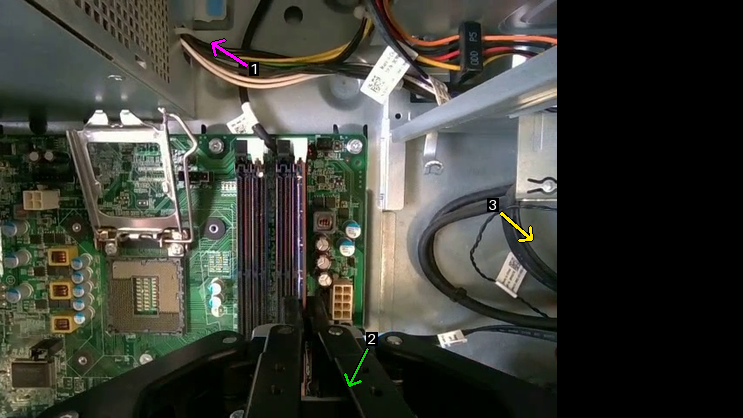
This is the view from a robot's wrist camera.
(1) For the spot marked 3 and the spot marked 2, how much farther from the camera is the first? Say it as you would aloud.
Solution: eleven centimetres
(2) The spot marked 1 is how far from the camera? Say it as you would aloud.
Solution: eighteen centimetres
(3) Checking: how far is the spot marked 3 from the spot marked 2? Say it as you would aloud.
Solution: seventeen centimetres
